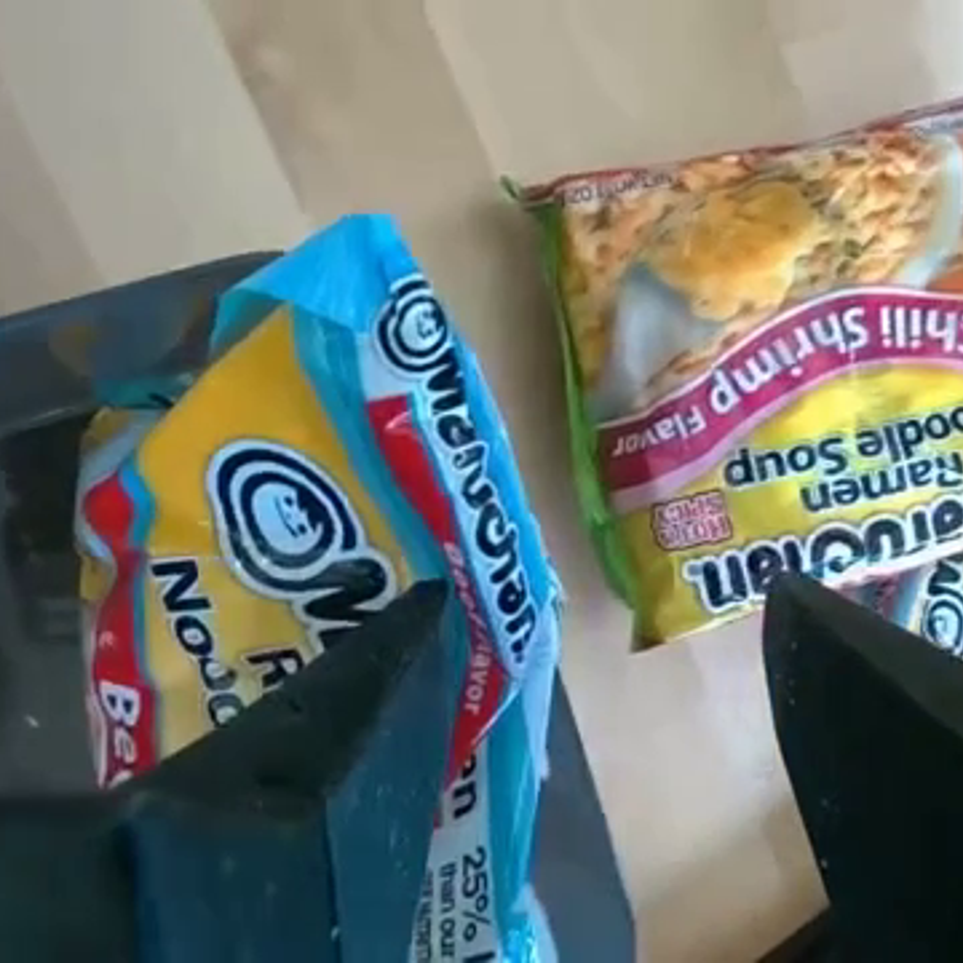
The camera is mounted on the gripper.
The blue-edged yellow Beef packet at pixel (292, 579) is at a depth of 11 centimetres.
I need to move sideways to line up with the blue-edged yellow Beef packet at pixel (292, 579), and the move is 4 centimetres left.
